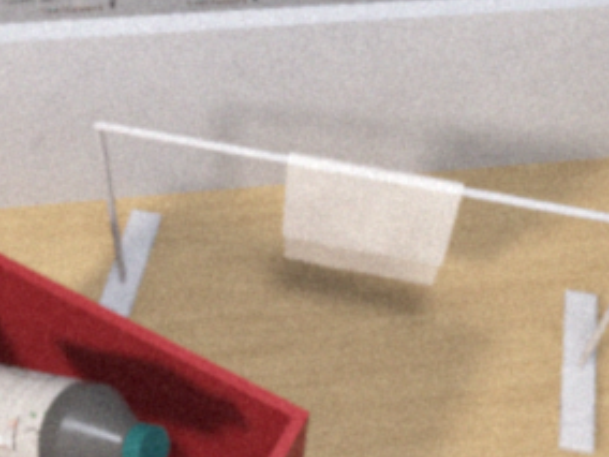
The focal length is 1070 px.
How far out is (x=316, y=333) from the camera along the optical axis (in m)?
1.007

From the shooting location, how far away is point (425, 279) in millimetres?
935

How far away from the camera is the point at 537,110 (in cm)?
105.2

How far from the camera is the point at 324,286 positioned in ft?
3.396

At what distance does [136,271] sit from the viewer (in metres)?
1.020

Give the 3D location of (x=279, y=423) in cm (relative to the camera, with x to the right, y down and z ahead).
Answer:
(-1.6, 13.3, 74.5)

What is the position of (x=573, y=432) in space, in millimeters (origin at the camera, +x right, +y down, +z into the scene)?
(238, 179, 952)

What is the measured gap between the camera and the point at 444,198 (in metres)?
0.806

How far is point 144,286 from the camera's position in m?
1.026

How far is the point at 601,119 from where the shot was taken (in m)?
1.079
